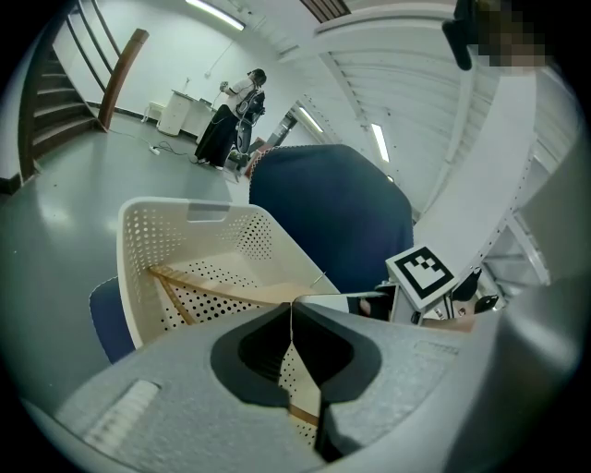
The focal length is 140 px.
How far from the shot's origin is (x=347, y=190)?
30.3 centimetres

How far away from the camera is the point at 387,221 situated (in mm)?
288

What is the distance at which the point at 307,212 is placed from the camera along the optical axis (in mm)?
317

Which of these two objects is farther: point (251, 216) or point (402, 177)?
point (402, 177)

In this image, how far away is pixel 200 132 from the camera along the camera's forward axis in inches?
80.74

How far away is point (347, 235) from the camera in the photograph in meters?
0.300

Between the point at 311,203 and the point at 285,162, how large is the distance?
0.370 feet

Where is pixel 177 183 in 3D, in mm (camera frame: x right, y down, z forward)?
(-1070, -475, 1038)

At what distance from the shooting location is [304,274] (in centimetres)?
28.0

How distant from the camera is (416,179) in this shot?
2897 millimetres

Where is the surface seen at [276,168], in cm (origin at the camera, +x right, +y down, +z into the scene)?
(-3.7, -15.0, 29.9)

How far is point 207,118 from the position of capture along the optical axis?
6.728 ft

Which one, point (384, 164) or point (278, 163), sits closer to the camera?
point (278, 163)

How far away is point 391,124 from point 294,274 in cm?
343.6

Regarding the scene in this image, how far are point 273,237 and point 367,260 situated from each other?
21.7 cm

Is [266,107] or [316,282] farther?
[266,107]

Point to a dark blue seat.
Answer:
(106, 319)

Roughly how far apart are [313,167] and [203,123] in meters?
3.328
